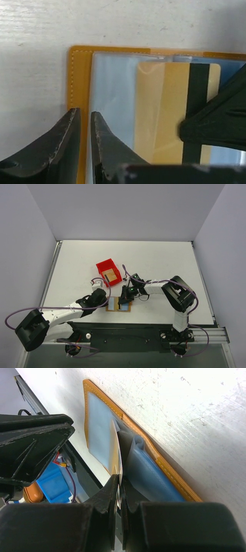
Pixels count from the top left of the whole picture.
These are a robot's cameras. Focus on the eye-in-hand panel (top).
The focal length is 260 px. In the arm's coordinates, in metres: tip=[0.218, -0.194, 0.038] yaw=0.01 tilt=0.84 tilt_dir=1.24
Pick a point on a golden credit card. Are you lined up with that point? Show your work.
Golden credit card: at (162, 104)
Where the gripper would land if it went straight down: (73, 109)
Error right in the image: about 0.060 m
Error up in the image: about 0.002 m
Image right, in the arm's axes = (cos(yaw), sin(yaw)) = (cos(0.01), sin(0.01)) = (1.000, 0.010)
Image up, in the arm's axes = (-sin(yaw), cos(yaw)) = (-0.010, 1.000)
Move = error right * image right + error up * image up = 0.060 * (1.000, 0.010) + 0.002 * (-0.010, 1.000) = (0.060, 0.003) m
New position = tip + move = (0.218, -0.194) + (0.060, 0.003) = (0.278, -0.191) m
Length of the move = sqrt(0.060^2 + 0.003^2) = 0.060 m
Lined up (within 0.02 m)? 0.060 >= 0.02, so no
